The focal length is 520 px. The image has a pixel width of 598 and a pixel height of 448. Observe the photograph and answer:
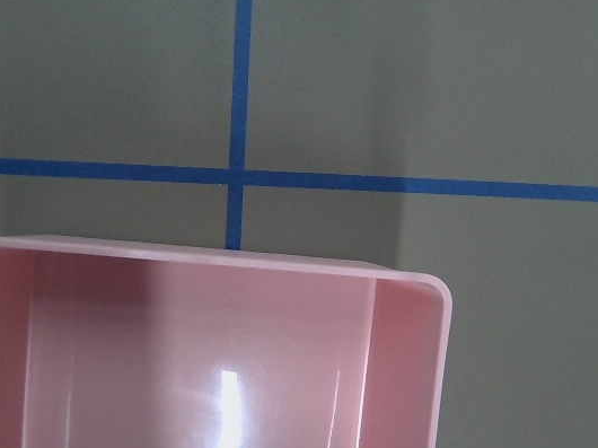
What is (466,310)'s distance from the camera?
360mm

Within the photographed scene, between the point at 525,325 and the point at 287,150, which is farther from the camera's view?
the point at 525,325

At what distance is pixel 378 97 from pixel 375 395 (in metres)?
0.194

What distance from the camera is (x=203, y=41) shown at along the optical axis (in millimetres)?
332

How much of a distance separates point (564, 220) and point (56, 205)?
339 mm

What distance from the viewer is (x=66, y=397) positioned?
33.8 cm

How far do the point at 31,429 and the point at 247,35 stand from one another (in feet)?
0.961

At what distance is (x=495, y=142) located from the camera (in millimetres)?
353

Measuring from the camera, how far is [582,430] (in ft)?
1.228

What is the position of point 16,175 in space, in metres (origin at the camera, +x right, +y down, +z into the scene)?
(-0.180, -0.031, 0.328)

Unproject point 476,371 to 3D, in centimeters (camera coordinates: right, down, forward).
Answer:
(12.3, 10.3, 36.4)

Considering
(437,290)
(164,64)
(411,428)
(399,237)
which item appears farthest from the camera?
(399,237)

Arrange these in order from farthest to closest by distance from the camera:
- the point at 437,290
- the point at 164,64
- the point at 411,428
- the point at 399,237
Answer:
the point at 399,237, the point at 164,64, the point at 411,428, the point at 437,290

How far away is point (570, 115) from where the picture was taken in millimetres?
356

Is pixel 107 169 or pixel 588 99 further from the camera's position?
pixel 588 99

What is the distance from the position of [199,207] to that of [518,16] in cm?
24.5

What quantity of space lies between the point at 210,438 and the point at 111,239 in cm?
14.8

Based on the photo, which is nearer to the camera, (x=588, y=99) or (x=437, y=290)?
(x=437, y=290)

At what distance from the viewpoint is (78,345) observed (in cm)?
33.6

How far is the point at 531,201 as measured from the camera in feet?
1.176

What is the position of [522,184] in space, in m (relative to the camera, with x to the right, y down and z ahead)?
(0.152, -0.027, 0.357)

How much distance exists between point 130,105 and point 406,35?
184 mm

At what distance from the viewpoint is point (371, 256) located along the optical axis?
1.154 feet
